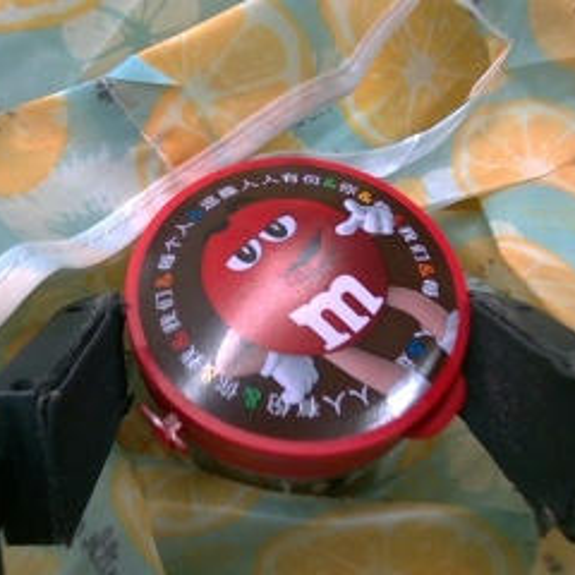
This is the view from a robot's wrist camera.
Is the round red-rimmed tin small enough across to fit a 90 millimeters opening?
a) No
b) Yes
=> b
